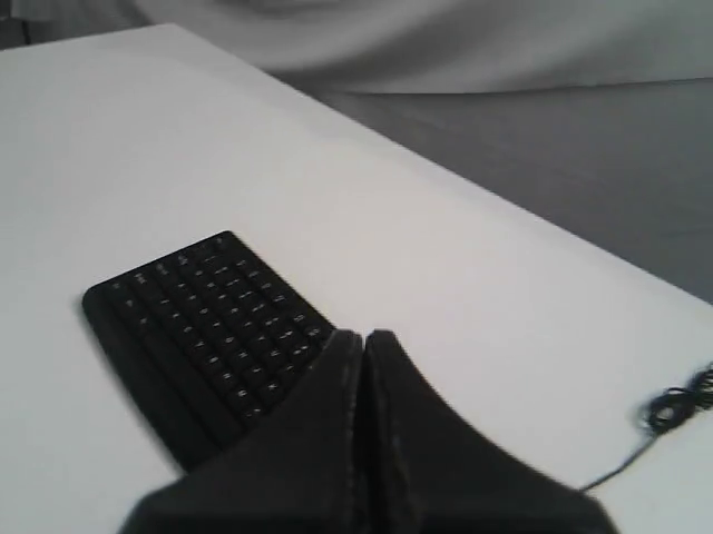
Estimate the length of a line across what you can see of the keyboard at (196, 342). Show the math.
Actual size ~ 15.1 cm
Edge pixels: (128, 390), (284, 281)
Size in the image = sqrt((284 - 128)**2 + (390 - 281)**2) = 190 px
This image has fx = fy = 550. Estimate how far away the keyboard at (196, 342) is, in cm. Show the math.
Depth = focal length * actual size / size in the image = 550 * 15.1 / 190 = 43.7 cm
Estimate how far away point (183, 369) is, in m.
0.403
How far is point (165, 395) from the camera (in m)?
0.389
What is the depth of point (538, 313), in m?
0.523
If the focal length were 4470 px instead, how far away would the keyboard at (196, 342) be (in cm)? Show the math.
Depth = focal length * actual size / size in the image = 4470 * 15.1 / 190 = 355.2 cm
